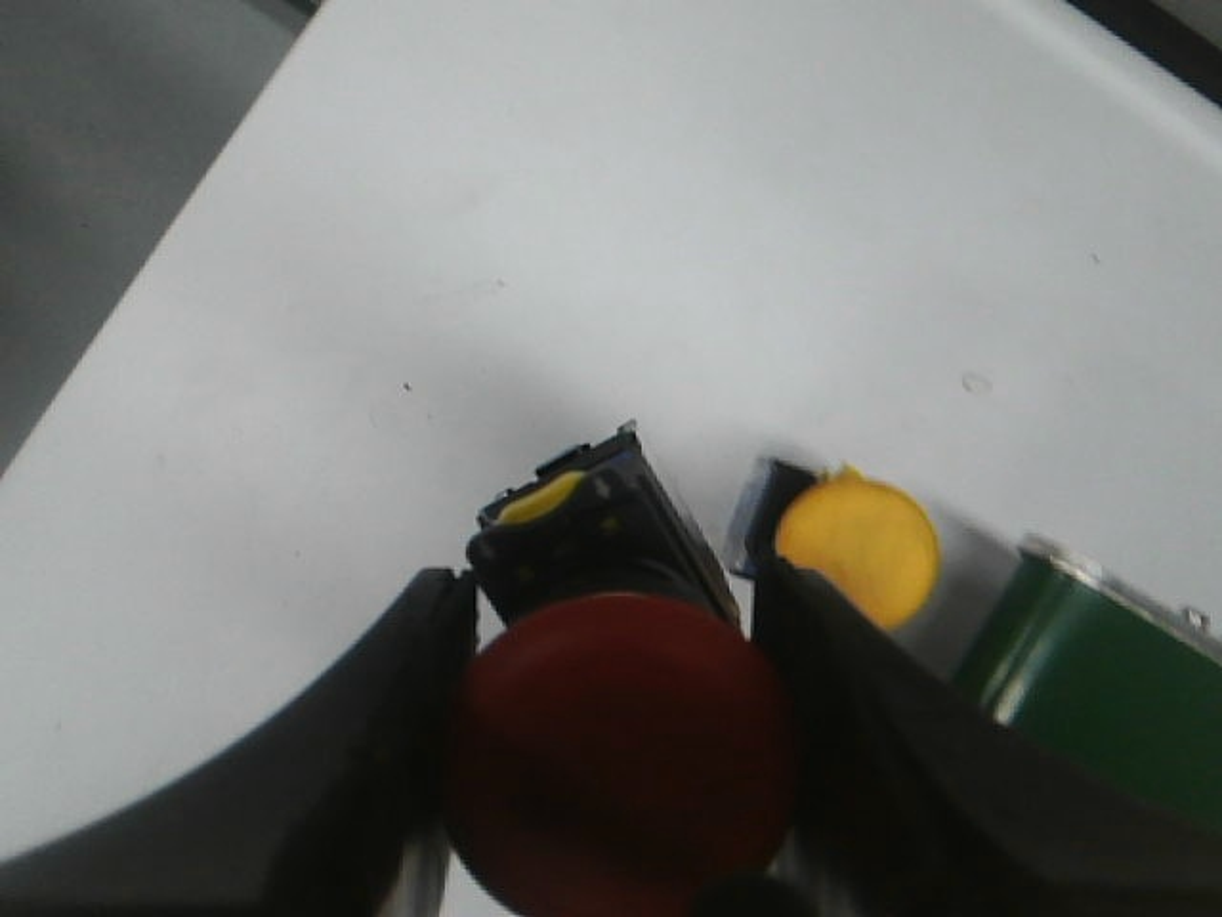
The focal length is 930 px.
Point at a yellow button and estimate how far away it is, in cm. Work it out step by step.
Position in the image: (854, 530)
Endpoints: (801, 495), (932, 588)
Apparent span = √((932 - 801)² + (588 - 495)²) = 161 px
Actual span ≈ 3.7 cm
Depth = focal length × actual span / apparent span = 930 × 3.7 / 161 = 21.4 cm
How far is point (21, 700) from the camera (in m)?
0.275
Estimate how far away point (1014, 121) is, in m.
0.294
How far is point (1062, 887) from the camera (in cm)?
5.8
